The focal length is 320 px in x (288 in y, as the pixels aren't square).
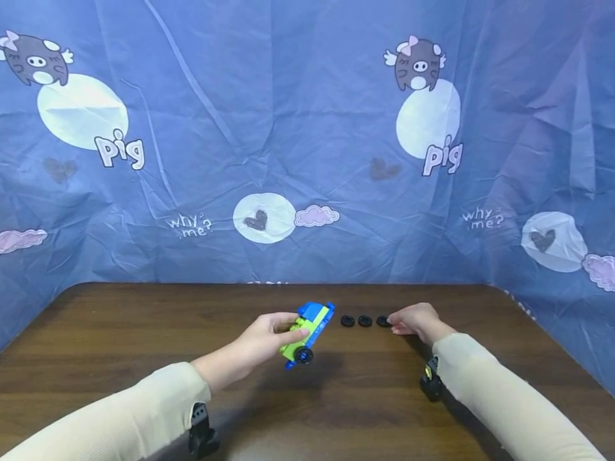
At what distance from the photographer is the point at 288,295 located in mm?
740

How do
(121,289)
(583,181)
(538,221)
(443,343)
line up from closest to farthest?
(443,343), (583,181), (538,221), (121,289)

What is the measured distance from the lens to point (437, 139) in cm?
56.8

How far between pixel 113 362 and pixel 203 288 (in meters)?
0.244

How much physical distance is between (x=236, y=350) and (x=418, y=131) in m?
0.468

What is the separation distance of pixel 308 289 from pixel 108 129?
0.541 m

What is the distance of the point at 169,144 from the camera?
53.5 cm

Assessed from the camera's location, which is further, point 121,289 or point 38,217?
point 121,289

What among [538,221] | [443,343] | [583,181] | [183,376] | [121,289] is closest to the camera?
[183,376]

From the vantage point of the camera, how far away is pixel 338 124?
56.3cm

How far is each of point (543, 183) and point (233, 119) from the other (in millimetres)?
566

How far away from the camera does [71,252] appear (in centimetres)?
64.7

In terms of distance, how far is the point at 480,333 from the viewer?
0.645m

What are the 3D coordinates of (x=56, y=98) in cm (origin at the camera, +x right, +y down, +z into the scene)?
(-41.4, -24.3, 52.3)

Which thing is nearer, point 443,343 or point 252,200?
point 443,343

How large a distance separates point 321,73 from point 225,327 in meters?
0.538

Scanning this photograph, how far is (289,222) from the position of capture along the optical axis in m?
0.653

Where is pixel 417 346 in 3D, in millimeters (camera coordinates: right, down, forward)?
(203, 240, 603)

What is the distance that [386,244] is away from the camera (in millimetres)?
706

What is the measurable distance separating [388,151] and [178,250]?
18.32 inches

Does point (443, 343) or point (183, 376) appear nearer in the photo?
point (183, 376)

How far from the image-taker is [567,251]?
0.583 meters

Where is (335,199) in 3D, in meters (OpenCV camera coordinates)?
(0.054, -0.069, 0.643)
